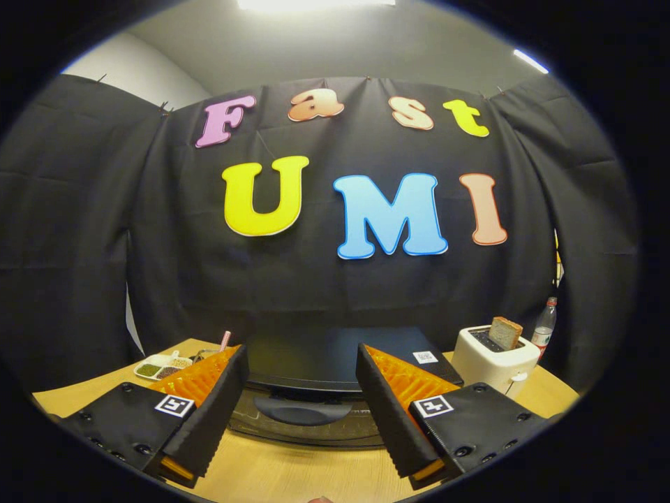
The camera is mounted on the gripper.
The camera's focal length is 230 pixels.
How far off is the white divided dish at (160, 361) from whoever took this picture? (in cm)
40.5 centimeters.

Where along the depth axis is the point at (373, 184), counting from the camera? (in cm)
69.4 centimeters.

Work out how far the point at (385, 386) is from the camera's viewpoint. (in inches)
3.5 inches.

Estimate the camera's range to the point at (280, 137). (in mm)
736 millimeters.

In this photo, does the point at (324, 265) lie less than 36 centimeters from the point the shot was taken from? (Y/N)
N.

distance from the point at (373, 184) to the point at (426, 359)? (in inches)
23.4 inches.

